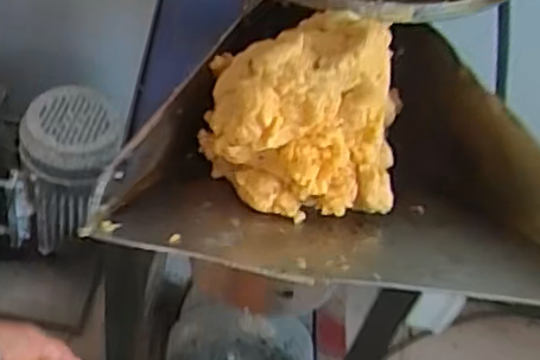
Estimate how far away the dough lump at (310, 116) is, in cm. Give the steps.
Opposite edges: (299, 23), (297, 223)
True size: about 6.8 cm
Apparent size = sqrt((299 - 297)^2 + (223 - 23)^2) = 200 px
Focal length: about 720 px
Distance from the camera = focal length * true size / apparent size = 720 * 6.8 / 200 = 24.5 cm
